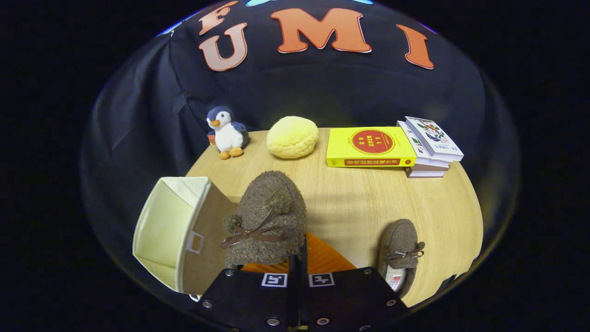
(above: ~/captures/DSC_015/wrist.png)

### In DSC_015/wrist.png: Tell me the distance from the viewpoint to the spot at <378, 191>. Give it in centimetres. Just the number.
34.4

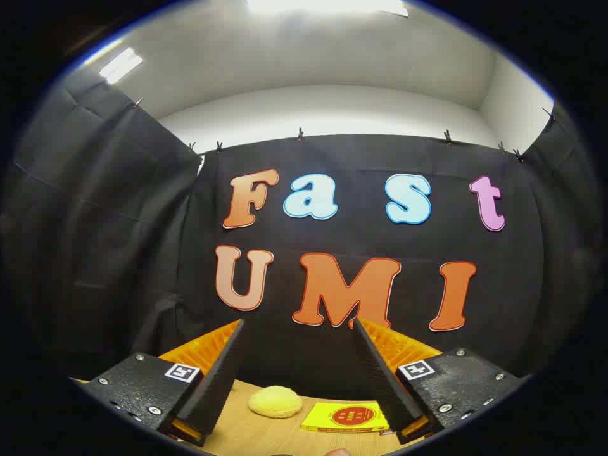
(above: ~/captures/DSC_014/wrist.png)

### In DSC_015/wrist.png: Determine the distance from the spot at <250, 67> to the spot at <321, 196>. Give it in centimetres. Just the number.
67.9

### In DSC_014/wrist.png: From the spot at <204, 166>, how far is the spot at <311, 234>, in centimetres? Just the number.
95.9

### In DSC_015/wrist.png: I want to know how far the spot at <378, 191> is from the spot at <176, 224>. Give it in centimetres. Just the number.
54.4

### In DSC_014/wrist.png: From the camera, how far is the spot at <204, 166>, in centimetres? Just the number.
125.3

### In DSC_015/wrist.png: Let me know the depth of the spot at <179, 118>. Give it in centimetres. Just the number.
63.7

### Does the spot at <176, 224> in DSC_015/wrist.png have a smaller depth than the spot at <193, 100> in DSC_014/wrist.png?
yes

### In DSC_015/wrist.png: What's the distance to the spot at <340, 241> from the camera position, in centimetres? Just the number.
28.0

